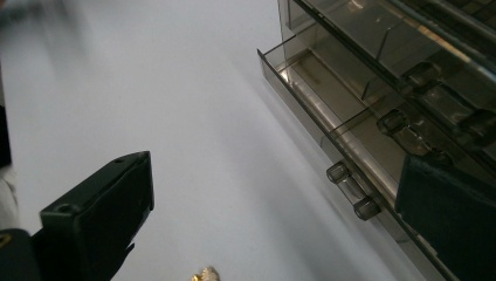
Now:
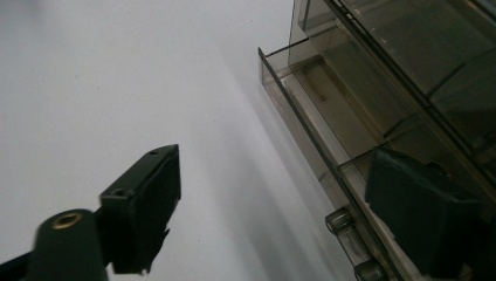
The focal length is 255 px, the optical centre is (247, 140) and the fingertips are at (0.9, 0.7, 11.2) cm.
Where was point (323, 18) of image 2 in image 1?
[303, 18]
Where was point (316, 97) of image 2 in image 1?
[312, 82]
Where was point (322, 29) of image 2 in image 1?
[305, 27]
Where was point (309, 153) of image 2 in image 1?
[309, 126]
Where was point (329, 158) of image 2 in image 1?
[324, 125]
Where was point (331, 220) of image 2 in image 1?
[330, 172]
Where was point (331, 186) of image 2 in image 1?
[329, 147]
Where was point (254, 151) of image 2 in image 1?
[265, 132]
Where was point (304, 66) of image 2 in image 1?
[299, 58]
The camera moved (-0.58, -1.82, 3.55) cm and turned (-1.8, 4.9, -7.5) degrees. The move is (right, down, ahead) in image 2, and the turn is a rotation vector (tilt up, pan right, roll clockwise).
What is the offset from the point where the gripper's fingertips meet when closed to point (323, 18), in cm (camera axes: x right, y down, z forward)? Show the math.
Same point in image 1: (303, 18)
Lens distortion: small
With the camera's turn undone = (303, 18) rotated by (1.8, -4.9, 7.5) degrees = (297, 17)
Disparity in x = 297 - 323 = -26 px
Pixels from centre = 297 - 247 = 50 px
Depth = (focal length · move right - pixels from centre · move ahead) / disparity = (255 · (-0.58) - 50 · 3.55) / (-26) = (-147.9 - 177.5) / (-26) = -325.4 / (-26) = 12.5 cm
Right of the camera = (x - centre x) · depth / focal length = (323 - 247) · 12.5 / 255 = 3.7 cm
Down from the camera = (y - centre y) · depth / focal length = (18 - 140) · 12.5 / 255 = -6.0 cm
From the fingertips = (right, down, depth) - fingertips = (3.7, -6.0, 12.5) - (0.9, 0.7, 11.2) = (2.8, -6.7, 1.3) cm
Is that point where the fingertips would close? no
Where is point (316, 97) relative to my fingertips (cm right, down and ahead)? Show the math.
Same point in image 1: (312, 82)
Lens distortion: small
With the camera's turn undone = (312, 82) rotated by (1.8, -4.9, 7.5) degrees = (297, 82)
Disparity in x = 297 - 316 = -19 px
Pixels from centre = 297 - 247 = 50 px
Depth = (focal length · move right - pixels from centre · move ahead) / disparity = (255 · (-0.58) - 50 · 3.55) / (-19) = (-147.9 - 177.5) / (-19) = -325.4 / (-19) = 17.1 cm
Right of the camera = (x - centre x) · depth / focal length = (316 - 247) · 17.1 / 255 = 4.6 cm
Down from the camera = (y - centre y) · depth / focal length = (97 - 140) · 17.1 / 255 = -2.9 cm
From the fingertips = (right, down, depth) - fingertips = (4.6, -2.9, 17.1) - (0.9, 0.7, 11.2) = (3.7, -3.6, 5.9) cm
Is that point where the fingertips would close? no
